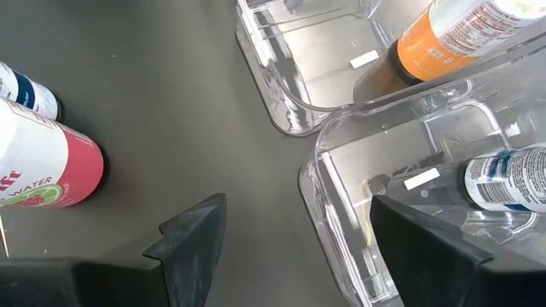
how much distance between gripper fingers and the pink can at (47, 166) About 16.9 centimeters
